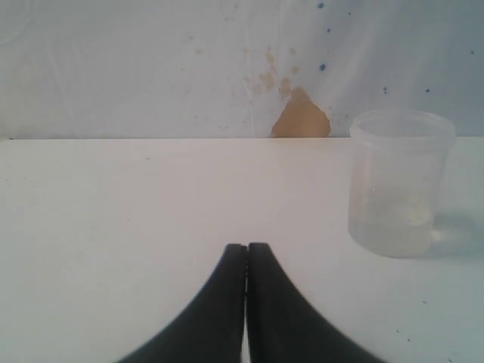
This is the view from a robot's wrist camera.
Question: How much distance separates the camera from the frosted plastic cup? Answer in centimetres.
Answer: 34.6 cm

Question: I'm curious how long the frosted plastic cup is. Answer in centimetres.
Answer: 15.8 cm

